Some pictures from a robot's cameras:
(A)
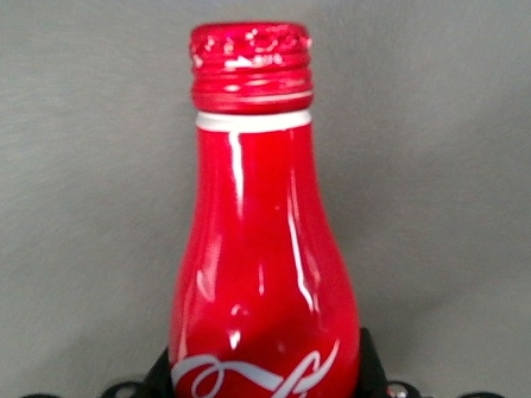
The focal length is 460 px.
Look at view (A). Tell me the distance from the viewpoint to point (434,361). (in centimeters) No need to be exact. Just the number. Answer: 17
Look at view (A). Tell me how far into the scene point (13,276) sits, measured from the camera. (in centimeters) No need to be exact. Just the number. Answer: 16
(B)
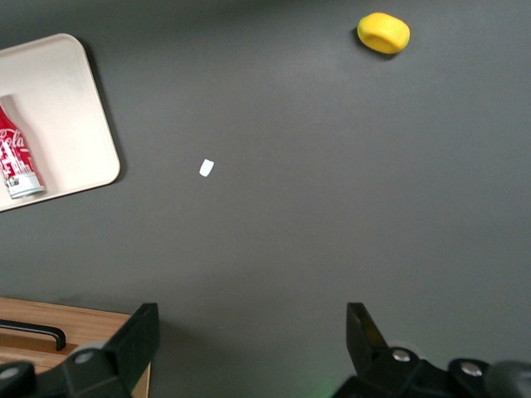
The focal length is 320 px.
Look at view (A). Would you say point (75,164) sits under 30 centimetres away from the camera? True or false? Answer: true
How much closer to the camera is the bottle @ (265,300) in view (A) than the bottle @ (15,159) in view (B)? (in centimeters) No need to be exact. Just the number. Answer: 45
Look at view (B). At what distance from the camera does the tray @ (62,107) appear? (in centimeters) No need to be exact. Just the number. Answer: 57
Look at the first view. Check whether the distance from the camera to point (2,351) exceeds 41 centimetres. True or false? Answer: false
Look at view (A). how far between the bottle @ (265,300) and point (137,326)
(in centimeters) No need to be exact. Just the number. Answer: 8
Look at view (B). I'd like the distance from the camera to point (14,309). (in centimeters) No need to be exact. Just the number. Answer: 59
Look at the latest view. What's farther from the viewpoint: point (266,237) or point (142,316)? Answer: point (266,237)
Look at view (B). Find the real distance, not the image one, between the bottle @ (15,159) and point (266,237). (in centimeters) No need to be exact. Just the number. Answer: 46
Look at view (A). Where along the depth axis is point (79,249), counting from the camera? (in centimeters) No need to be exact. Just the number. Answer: 16
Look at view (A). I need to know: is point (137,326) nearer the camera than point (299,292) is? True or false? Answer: false
